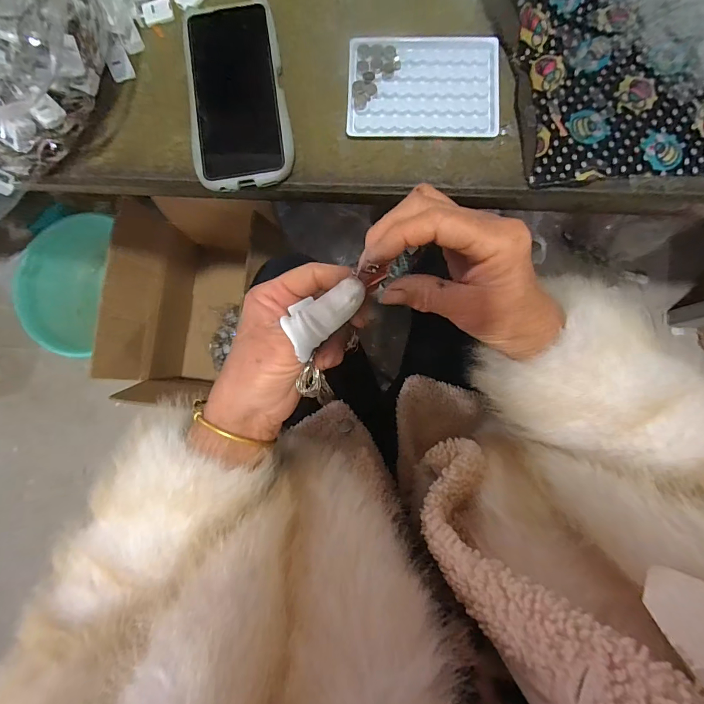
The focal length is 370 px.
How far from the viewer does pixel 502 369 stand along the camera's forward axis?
26.0 cm

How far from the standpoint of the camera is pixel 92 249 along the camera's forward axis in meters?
1.047

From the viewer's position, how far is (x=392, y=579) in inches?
7.21

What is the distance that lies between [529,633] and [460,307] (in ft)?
0.519

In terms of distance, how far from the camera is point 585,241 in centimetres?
98.9

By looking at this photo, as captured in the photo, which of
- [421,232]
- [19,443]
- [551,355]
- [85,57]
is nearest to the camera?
[421,232]

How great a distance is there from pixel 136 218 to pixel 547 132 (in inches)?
30.99

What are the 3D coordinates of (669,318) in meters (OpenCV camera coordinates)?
(0.875, -0.091, 1.027)

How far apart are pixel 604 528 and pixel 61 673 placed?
29.3cm

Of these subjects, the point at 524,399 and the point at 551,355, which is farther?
the point at 524,399

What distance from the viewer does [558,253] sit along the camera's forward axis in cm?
103.5

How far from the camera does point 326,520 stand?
0.709 ft

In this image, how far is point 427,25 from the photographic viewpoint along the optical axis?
1.118 feet

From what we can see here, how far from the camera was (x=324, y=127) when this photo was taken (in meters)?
0.333

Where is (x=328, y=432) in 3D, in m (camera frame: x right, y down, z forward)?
(-0.025, 0.088, 0.409)

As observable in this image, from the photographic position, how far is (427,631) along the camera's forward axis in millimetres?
165

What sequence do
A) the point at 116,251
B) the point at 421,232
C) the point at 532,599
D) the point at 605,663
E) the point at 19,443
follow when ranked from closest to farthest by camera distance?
the point at 605,663, the point at 532,599, the point at 421,232, the point at 116,251, the point at 19,443

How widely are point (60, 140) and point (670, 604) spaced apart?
49.2 centimetres

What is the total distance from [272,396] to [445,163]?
251 mm

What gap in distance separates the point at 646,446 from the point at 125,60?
531 mm

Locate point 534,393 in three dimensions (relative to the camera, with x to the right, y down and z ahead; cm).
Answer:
(12.4, 2.8, 25.2)

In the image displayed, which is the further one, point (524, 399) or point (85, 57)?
point (85, 57)

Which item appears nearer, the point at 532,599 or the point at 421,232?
the point at 532,599
